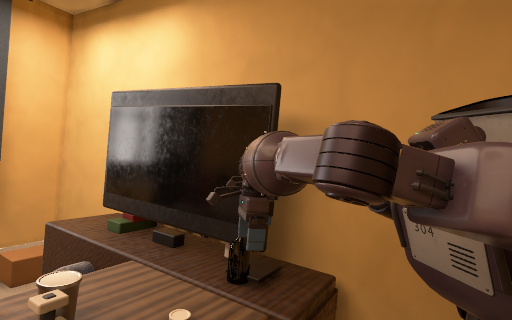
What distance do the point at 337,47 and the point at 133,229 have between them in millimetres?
1839

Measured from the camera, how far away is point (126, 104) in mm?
2199

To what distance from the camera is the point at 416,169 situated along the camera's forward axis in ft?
1.185

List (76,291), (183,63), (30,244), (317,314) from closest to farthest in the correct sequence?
(76,291)
(317,314)
(183,63)
(30,244)

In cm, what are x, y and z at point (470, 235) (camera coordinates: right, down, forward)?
(25.9, 9.1, 36.3)

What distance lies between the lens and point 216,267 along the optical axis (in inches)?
64.72

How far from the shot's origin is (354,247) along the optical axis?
171.3 cm

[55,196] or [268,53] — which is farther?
[55,196]

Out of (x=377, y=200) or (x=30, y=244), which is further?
(x=30, y=244)

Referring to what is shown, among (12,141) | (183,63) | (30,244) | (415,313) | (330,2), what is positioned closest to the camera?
(415,313)

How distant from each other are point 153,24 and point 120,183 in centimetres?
145.3

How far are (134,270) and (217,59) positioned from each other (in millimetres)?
1669

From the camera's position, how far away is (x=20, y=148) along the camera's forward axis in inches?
120.19

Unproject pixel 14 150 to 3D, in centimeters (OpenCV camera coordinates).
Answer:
(-241.3, -9.5, 301.1)

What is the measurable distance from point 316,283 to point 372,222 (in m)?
0.456

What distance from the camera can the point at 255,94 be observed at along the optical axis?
5.329ft

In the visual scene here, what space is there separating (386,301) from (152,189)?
155.1 cm

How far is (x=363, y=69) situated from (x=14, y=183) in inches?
133.94

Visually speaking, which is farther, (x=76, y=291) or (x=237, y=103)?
(x=237, y=103)

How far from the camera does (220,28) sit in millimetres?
2271

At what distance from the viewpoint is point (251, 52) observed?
83.42 inches

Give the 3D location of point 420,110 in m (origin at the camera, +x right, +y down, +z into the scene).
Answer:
(0.853, -0.257, 1.563)

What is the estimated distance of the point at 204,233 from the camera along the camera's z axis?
70.06 inches
